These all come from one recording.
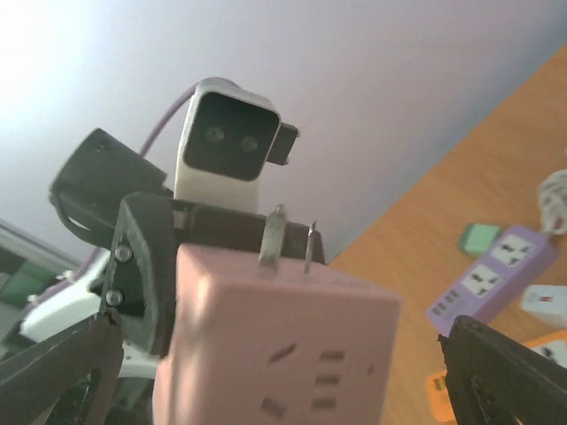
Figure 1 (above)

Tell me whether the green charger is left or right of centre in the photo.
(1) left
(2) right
(2) right
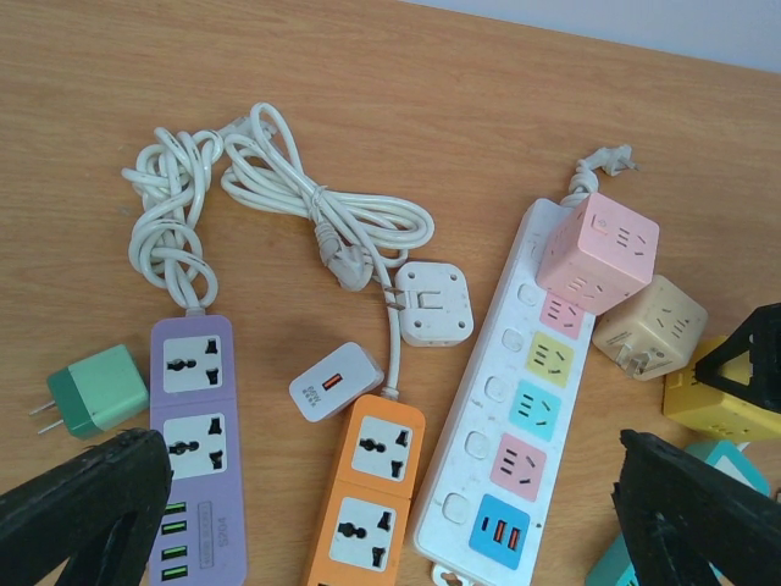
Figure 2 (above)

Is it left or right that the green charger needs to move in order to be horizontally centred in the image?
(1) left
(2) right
(2) right
